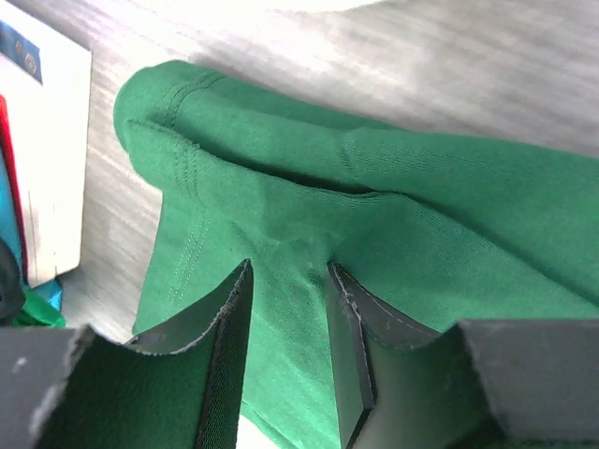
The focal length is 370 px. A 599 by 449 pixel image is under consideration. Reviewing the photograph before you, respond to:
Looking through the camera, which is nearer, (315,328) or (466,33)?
(466,33)

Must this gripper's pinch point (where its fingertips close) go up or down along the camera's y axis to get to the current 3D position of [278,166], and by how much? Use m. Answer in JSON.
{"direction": "up", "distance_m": 0.040}

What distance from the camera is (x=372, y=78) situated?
120 mm

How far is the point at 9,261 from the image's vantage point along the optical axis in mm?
175

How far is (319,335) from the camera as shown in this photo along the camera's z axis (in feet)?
0.53

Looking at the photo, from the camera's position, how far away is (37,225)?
0.670 feet

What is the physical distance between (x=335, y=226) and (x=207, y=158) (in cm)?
5.5

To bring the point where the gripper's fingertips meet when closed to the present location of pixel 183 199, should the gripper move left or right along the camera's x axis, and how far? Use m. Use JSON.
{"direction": "left", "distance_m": 0.049}

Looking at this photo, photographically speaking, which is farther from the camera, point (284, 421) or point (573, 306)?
point (284, 421)

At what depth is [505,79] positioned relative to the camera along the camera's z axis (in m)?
0.10

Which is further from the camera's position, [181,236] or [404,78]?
[181,236]

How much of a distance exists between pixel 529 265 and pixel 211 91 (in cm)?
12.7

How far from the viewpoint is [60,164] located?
0.20 m

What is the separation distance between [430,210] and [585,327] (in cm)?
8.7

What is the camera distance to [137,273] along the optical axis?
0.22 m

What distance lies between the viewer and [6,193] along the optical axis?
18.0 cm

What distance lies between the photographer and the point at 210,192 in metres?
0.15

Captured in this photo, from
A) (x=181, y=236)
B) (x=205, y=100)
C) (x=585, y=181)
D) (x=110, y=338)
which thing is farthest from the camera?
(x=110, y=338)

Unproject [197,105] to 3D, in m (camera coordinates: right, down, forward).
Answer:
(-0.039, -0.047, 0.141)

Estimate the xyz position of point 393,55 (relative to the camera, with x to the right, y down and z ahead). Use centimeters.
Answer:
(2.9, -5.4, 11.5)

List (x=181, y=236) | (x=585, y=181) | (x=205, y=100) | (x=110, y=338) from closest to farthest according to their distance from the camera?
(x=585, y=181) → (x=205, y=100) → (x=181, y=236) → (x=110, y=338)

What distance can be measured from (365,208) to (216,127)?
64 mm

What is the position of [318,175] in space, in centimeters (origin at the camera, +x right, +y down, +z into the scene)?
(0.6, -1.8, 13.0)

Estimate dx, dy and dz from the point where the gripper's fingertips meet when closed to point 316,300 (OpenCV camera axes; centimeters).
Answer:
(1.0, 1.3, 0.6)

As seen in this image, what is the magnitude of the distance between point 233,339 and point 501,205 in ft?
0.28

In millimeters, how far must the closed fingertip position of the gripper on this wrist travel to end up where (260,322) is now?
40
